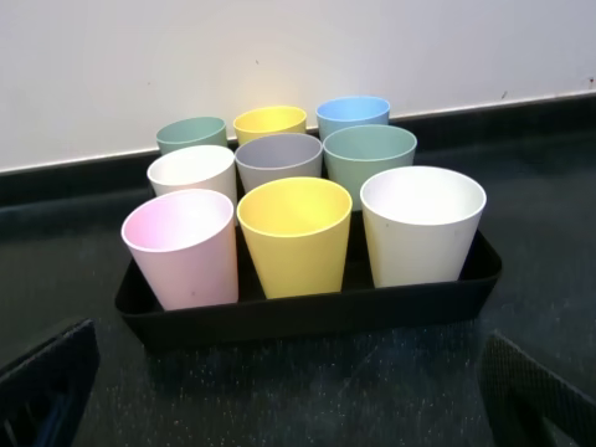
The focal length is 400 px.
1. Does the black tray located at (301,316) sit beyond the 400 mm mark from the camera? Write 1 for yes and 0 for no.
0
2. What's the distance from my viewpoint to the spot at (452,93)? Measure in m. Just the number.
0.479
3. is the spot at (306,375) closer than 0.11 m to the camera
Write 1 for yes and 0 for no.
0
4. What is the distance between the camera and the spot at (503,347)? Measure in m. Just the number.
0.085
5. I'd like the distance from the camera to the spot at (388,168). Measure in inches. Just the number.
12.3
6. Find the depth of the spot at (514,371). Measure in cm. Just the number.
7.9
